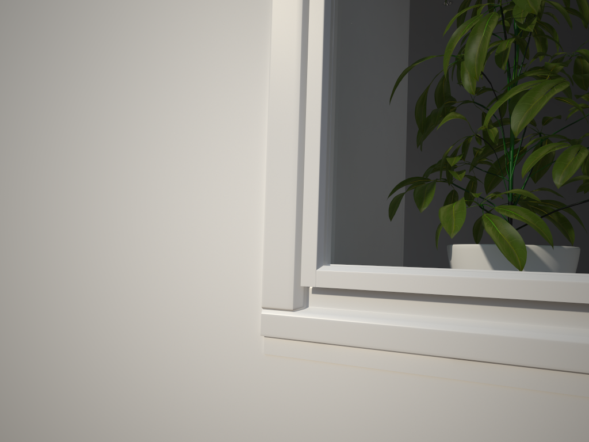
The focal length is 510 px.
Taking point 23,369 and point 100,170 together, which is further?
point 23,369

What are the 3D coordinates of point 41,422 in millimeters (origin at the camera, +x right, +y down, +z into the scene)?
(-373, 268, 753)

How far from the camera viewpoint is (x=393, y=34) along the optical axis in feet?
3.72

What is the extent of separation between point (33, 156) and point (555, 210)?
29.1 inches

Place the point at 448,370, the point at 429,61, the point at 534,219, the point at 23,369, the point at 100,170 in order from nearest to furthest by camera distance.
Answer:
the point at 448,370 < the point at 534,219 < the point at 100,170 < the point at 23,369 < the point at 429,61

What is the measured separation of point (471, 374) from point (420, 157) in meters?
5.33

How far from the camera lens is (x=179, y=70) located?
2.17 feet

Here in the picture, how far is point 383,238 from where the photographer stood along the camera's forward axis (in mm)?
1095

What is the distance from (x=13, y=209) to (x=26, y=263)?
9cm

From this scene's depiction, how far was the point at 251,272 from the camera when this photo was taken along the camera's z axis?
1.96 ft

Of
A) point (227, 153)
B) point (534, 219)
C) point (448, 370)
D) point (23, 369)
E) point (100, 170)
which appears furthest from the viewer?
point (23, 369)

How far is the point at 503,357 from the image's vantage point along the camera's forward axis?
1.53ft

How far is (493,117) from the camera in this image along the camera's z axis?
5.24 meters

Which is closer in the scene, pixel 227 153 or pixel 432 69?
pixel 227 153

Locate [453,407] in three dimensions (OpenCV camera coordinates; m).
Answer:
(0.15, 0.16, 0.49)

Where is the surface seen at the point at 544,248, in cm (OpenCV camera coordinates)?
(28, 1, 57)

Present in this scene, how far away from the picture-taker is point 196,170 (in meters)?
0.64

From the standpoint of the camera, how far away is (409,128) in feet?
18.5

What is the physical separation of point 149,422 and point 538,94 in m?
0.60

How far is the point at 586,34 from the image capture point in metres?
3.63

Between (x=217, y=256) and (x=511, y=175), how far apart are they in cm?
39

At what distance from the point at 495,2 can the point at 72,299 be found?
336 centimetres

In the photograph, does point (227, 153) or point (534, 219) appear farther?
point (227, 153)
